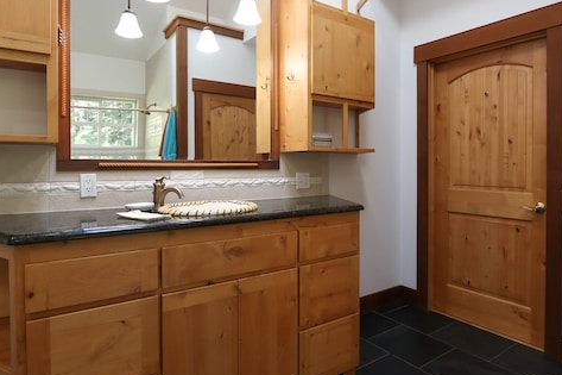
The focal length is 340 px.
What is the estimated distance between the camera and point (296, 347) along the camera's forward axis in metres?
1.70

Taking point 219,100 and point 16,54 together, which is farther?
point 219,100

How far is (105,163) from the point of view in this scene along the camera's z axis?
167 centimetres

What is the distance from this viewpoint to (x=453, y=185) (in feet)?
8.66

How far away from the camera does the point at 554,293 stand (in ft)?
6.85

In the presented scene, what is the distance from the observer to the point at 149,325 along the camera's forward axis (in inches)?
51.3

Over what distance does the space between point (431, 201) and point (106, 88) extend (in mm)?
2424

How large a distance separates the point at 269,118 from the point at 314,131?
406mm

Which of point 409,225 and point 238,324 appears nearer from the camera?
point 238,324

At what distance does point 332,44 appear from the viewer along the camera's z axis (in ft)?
6.72

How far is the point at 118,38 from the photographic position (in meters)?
1.70

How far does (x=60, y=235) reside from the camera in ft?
3.62

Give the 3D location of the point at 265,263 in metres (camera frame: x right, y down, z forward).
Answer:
(-0.07, 0.34, 1.57)

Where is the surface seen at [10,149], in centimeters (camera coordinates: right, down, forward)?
(-120, -17, 148)

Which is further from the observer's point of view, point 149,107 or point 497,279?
point 497,279

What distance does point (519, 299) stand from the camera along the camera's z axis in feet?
7.58

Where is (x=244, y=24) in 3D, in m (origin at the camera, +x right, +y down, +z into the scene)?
(-0.23, -1.00, 2.01)

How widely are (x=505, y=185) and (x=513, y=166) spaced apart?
0.47ft

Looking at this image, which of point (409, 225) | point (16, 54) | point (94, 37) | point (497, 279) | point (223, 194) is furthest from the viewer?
point (409, 225)

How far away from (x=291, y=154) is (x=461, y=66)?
1.50 meters

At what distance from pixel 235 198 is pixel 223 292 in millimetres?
716

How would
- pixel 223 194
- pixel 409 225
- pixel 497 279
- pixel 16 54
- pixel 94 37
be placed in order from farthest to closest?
pixel 409 225, pixel 497 279, pixel 223 194, pixel 94 37, pixel 16 54

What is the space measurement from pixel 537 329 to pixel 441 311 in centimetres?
65
